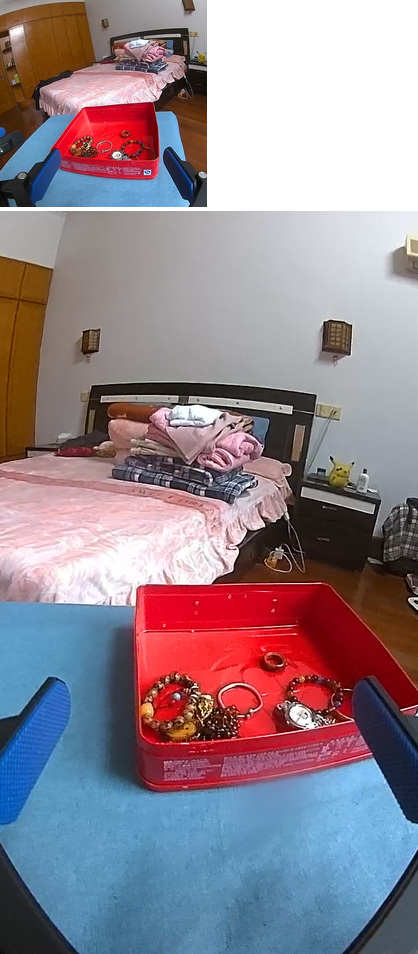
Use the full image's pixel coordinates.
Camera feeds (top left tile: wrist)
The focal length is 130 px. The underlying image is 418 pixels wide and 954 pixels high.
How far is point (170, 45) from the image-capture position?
1.81 meters

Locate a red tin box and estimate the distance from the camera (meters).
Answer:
(108, 171), 0.233 meters

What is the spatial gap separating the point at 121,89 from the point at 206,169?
87.6 cm

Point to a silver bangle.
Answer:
[104, 146]

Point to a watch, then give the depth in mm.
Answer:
(118, 155), 284 mm

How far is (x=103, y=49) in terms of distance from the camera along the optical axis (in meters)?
3.38

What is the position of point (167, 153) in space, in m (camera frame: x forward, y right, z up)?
(0.082, 0.048, -0.037)

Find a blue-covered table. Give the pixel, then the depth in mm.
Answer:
[108, 205], 186 mm

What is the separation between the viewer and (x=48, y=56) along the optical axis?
290.3cm

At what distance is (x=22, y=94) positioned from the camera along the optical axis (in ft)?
9.21

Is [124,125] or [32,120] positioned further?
[32,120]

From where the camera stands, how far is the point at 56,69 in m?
3.14

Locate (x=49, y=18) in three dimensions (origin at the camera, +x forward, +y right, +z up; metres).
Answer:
(2.605, -1.464, 2.257)

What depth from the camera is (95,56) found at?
3.79 metres

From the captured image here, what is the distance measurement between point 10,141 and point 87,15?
418.9 cm

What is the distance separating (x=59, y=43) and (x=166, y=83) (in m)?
2.88

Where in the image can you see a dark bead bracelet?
[132, 148]

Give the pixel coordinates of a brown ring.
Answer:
(126, 133)

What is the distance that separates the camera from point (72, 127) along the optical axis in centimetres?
37.4

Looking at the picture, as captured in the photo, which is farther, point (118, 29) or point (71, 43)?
point (71, 43)

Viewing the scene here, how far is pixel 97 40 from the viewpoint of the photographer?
338.6cm

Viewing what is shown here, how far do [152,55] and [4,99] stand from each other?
3.55 metres

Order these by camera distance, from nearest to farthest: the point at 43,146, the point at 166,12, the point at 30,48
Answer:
the point at 43,146, the point at 166,12, the point at 30,48
